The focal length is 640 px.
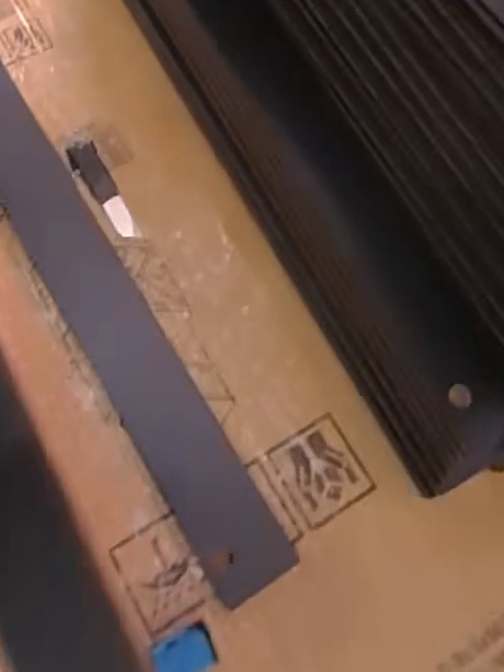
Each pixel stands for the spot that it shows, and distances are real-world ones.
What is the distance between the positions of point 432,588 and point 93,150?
1.418ft

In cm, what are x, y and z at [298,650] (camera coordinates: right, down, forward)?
(2.7, 21.3, 49.7)

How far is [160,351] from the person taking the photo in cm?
76.1

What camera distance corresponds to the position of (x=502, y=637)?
521 millimetres

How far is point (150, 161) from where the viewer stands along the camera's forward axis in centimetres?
55.6

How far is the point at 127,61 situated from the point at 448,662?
549 mm

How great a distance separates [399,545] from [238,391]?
0.16m

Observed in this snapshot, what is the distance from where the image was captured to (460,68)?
401 mm

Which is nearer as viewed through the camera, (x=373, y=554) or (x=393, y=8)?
(x=393, y=8)

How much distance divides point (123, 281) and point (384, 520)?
0.40 meters

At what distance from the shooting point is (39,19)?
563mm

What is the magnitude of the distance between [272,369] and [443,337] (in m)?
0.13

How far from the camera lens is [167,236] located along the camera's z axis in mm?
545

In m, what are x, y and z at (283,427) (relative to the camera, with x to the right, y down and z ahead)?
(0.020, 0.067, 0.525)

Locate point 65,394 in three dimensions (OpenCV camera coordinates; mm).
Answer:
(-145, 43, 492)

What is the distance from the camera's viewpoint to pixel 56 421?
1.591 ft

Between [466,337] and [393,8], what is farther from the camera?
[466,337]

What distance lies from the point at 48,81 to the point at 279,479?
15.84 inches

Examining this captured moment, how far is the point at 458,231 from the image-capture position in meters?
0.46

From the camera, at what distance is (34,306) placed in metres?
0.50
